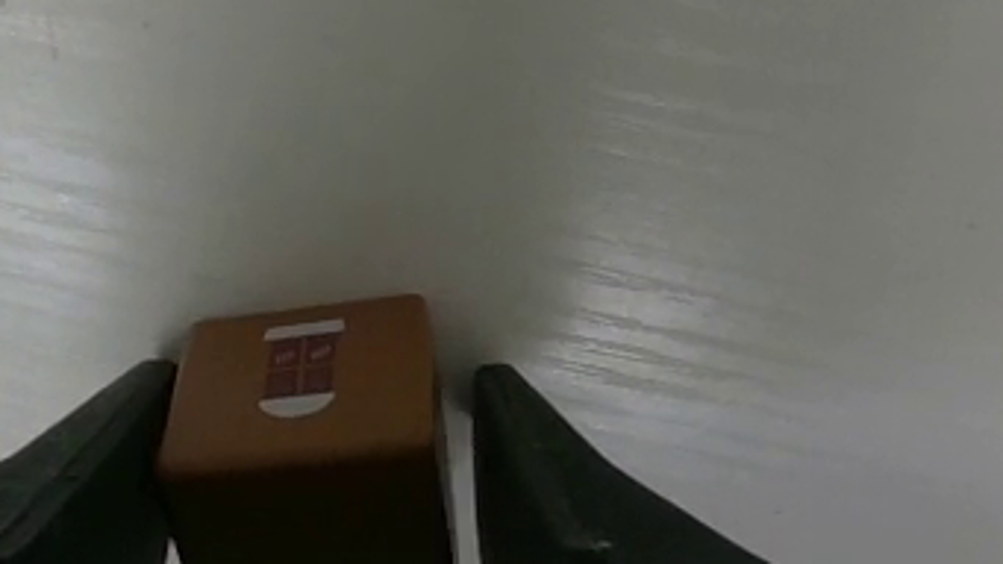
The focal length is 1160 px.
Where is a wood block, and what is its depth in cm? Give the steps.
Position in the image: (304, 436)
Edges: (164, 496), (445, 465)
Apparent size = √((445 − 164)² + (496 − 465)²) = 283 px
Actual size ≈ 3.1 cm
Distance from the camera = focal length × actual size / apparent size = 1160 × 3.1 / 283 = 12.7 cm
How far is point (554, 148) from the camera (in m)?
0.13
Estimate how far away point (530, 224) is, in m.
0.14
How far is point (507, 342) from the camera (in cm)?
14.7
